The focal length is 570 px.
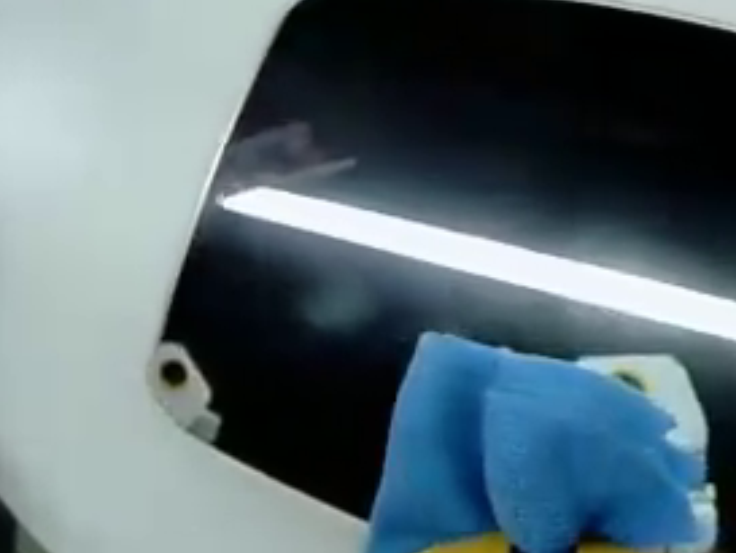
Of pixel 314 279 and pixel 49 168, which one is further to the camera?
pixel 49 168

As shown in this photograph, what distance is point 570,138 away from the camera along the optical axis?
14.1cm

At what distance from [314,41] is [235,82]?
36 millimetres

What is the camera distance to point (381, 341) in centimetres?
15.1

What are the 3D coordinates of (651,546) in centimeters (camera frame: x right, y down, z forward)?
(5.0, 5.1, 8.8)

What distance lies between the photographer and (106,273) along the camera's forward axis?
0.695 feet

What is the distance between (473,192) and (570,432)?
74 millimetres

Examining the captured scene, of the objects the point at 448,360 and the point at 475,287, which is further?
the point at 475,287

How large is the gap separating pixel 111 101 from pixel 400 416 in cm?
20.4

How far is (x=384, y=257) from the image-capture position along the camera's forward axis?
0.512 ft

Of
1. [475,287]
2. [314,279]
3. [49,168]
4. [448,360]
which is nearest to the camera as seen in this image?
[448,360]

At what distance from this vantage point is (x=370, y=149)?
0.543ft

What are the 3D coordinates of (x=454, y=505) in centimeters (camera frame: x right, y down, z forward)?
(1.6, 4.7, 11.0)

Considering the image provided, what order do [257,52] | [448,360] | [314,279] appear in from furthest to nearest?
[257,52]
[314,279]
[448,360]

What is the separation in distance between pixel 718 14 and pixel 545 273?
3.85 inches

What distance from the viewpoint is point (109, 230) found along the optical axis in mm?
217

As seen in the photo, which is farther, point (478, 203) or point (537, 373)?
point (478, 203)

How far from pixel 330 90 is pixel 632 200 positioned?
0.100m

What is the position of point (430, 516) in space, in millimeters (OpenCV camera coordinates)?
(11, 51, 114)

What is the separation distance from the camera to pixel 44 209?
24.5 cm

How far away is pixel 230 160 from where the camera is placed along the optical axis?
0.620 ft

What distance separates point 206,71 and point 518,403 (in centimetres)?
18.0

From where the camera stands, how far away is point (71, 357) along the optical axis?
214 millimetres
